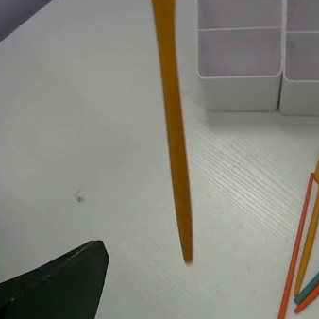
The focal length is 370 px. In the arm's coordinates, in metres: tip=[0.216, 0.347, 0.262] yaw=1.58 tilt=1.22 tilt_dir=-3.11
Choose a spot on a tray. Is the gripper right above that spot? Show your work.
Tray: pixel (286, 92)
Where the gripper would land: (235, 305)
Offset right in the picture ~ 0.064 m
Offset up in the picture ~ 0.225 m
Picture right, in the arm's axes = (cos(yaw), sin(yaw)) = (cos(1.58), sin(1.58)) = (-0.009, 1.000)
Picture up, in the arm's axes = (-sin(yaw), cos(yaw)) = (-1.000, -0.009)
Move = offset right * picture right + offset up * picture up = 0.064 * (-0.009, 1.000) + 0.225 * (-1.000, -0.009) = (-0.226, 0.062) m
Goal = tip + move = (0.216, 0.347) + (-0.226, 0.062) = (-0.010, 0.409) m
Length of the move = sqrt((-0.226)**2 + 0.062**2) = 0.234 m
Lined up (within 0.02 m)? 0.234 >= 0.02, so no
